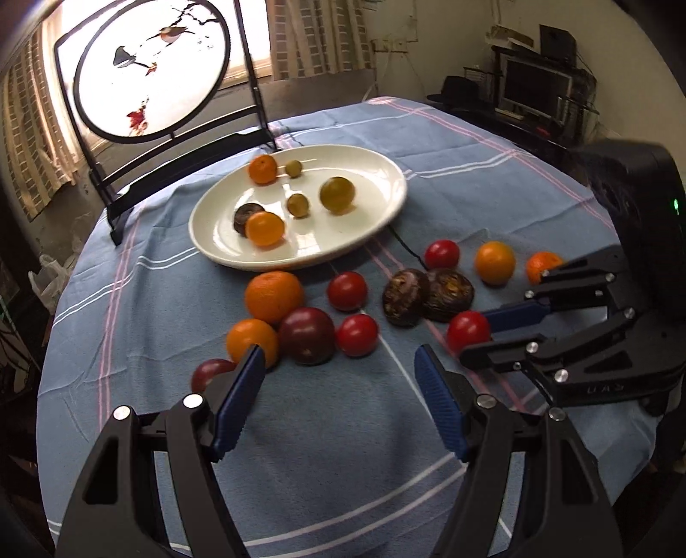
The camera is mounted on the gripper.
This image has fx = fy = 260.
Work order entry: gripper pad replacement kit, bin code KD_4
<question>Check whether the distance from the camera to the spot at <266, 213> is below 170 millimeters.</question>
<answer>No</answer>
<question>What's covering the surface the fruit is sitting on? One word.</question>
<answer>Tablecloth</answer>
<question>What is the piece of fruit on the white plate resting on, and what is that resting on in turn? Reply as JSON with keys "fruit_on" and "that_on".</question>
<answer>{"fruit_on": "white plate", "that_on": "blue cloth"}</answer>
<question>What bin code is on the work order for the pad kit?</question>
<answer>The bin code is KD_4.</answer>
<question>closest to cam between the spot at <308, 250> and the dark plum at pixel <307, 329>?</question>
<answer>dark plum at pixel <307, 329></answer>
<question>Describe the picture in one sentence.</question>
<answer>Black robot grippers with blue finger pads reach over a blue striped cloth holding small red, orange and dark brown round items, with more on a white plate behind them.</answer>
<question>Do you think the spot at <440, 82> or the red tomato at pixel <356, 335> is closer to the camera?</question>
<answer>red tomato at pixel <356, 335></answer>
